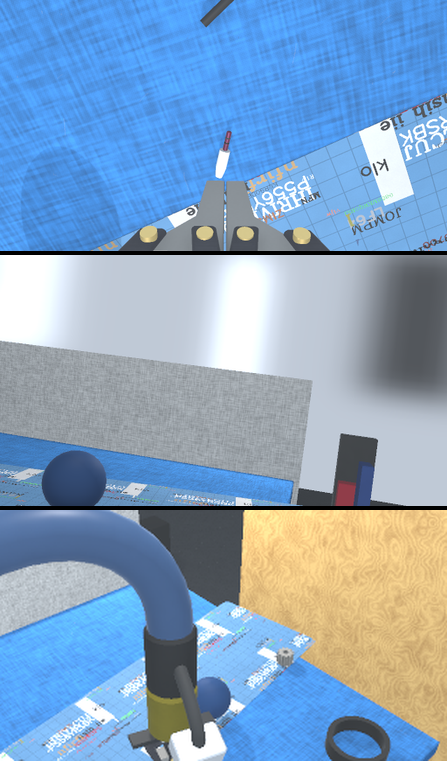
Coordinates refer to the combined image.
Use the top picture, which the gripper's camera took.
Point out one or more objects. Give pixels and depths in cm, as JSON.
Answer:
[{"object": "plug", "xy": [223, 156], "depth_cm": 18.5}]

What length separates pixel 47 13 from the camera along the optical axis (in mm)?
161

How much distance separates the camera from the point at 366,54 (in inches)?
6.84

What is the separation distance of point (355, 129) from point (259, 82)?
7.6cm

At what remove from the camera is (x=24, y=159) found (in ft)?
0.623

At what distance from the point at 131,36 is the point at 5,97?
9.2cm

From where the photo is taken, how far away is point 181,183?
0.199 meters

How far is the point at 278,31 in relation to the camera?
16.8 cm

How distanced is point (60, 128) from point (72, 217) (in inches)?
2.78

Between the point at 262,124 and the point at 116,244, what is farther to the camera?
the point at 116,244

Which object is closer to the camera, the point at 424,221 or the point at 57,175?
the point at 57,175

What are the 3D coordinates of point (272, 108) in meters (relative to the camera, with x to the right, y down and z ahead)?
(0.033, -0.011, 0.183)

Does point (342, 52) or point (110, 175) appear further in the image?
point (110, 175)

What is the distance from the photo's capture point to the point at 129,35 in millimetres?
166

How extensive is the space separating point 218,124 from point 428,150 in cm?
15.0

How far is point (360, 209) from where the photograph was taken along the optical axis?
8.25 inches

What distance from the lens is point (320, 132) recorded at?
7.46 inches

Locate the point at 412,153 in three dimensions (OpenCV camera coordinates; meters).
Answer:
(0.134, 0.020, 0.196)
